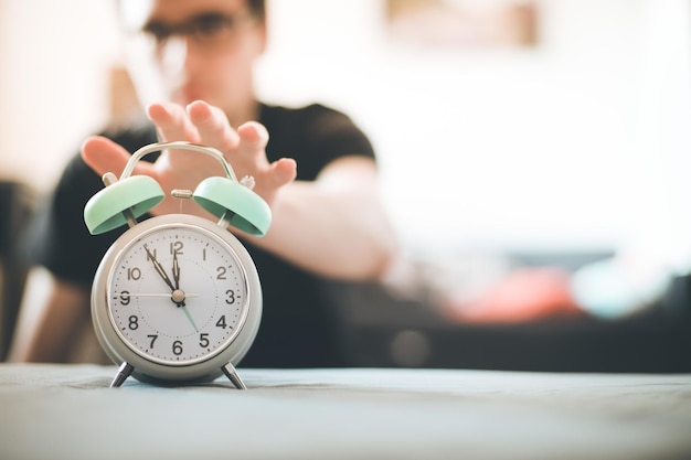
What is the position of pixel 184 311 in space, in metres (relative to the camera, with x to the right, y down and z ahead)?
(-0.15, 0.07, 0.62)

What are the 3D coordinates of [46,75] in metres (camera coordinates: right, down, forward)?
(-1.17, -0.61, 2.65)

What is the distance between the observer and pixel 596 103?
288 centimetres

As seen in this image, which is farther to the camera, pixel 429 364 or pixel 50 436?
pixel 429 364

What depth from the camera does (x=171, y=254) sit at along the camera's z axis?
0.63m

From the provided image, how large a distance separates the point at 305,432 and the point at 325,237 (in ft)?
3.14

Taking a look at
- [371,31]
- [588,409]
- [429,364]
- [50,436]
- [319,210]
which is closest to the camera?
[50,436]

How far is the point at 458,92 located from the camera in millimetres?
2840

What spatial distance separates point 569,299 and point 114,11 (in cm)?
205

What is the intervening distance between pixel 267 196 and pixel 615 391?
41 centimetres

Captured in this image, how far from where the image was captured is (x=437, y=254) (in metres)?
2.73

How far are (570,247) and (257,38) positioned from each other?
1689mm

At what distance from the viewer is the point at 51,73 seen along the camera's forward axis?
2.65 m

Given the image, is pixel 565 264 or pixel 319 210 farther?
pixel 565 264

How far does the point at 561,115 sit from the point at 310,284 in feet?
5.91

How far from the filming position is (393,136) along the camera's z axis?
2.79 meters

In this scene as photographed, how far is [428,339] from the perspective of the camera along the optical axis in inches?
97.0

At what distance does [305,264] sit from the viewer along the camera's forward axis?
4.61ft

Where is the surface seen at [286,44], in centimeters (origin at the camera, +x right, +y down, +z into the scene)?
(-24, -75, 275)

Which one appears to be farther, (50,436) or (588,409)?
(588,409)

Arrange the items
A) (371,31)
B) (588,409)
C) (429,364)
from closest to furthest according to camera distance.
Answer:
(588,409) < (429,364) < (371,31)

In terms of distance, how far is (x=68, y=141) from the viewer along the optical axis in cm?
265

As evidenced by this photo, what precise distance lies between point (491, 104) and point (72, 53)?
1.71 m
